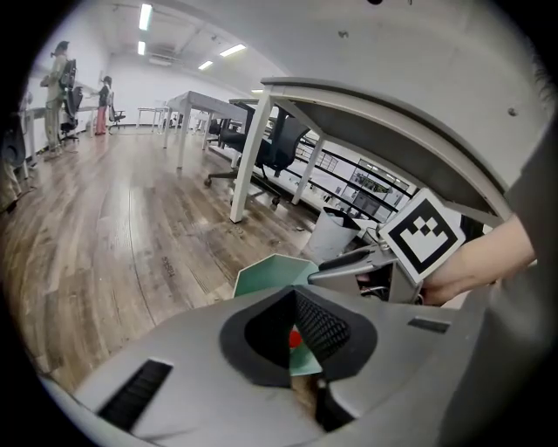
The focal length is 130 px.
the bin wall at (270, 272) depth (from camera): 11.6 inches
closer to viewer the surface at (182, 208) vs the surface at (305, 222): The surface at (182, 208)
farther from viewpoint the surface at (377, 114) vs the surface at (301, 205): The surface at (301, 205)
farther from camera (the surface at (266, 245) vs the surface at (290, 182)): The surface at (290, 182)
